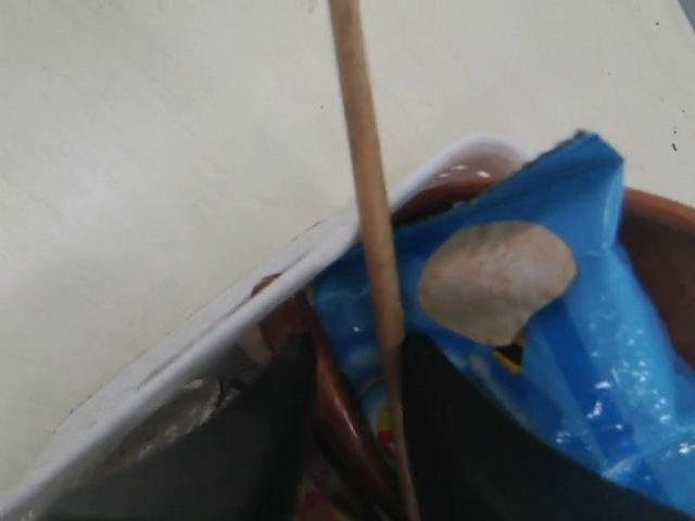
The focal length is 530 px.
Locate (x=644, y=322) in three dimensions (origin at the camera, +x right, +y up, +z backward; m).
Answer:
(0.056, -0.016, -0.102)

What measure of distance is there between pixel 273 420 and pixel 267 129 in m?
0.131

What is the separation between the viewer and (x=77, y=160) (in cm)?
16.5

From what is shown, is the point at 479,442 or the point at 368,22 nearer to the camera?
the point at 479,442

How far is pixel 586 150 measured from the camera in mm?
90

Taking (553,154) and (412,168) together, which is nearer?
(553,154)

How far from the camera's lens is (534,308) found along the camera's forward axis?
10.4cm

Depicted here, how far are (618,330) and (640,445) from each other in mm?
26

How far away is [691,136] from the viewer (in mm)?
292

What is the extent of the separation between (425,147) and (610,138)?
4.28 inches

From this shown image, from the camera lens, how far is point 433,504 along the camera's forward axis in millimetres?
90

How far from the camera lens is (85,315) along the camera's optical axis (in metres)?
0.164

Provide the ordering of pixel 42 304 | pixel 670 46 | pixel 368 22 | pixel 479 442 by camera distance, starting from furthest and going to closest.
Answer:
pixel 670 46 → pixel 368 22 → pixel 42 304 → pixel 479 442

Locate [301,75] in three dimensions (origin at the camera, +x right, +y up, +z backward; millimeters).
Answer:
(-17, 60, -198)

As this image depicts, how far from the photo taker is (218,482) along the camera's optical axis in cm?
6.1

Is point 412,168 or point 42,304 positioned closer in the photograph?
point 42,304

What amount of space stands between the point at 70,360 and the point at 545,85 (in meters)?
0.223

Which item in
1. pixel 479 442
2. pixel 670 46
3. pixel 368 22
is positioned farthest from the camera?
pixel 670 46

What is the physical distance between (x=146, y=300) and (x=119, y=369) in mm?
22

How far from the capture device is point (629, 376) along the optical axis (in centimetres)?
10.3

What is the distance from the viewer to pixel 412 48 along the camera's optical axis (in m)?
0.219

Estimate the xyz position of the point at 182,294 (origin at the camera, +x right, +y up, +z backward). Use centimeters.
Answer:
(-5.4, -1.8, -17.6)

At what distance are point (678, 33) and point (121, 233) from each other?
30.0 centimetres
